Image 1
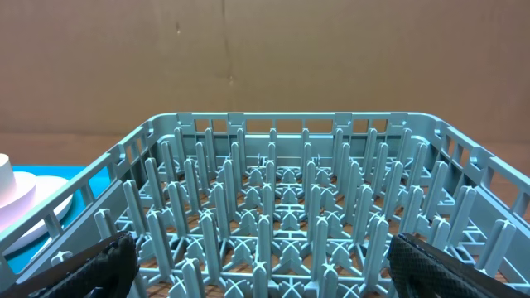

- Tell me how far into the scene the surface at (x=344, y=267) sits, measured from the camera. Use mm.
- 281 mm.
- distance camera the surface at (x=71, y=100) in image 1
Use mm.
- 662 mm.
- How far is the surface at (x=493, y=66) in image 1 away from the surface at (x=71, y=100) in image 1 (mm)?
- 933 mm.
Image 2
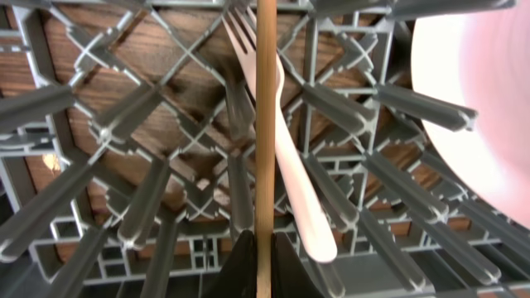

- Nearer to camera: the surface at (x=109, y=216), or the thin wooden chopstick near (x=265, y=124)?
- The thin wooden chopstick near (x=265, y=124).
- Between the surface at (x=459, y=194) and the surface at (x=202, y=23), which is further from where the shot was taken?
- The surface at (x=459, y=194).
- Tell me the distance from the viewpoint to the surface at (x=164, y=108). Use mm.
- 190 mm.
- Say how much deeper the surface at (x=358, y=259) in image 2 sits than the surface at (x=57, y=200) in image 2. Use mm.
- 94 mm.
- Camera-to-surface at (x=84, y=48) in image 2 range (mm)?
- 141 mm.
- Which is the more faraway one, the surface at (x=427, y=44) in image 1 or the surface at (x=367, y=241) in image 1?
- The surface at (x=427, y=44) in image 1.
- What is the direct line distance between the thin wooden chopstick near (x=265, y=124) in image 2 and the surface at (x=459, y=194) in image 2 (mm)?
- 213 mm.
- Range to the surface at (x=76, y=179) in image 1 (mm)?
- 294 mm.
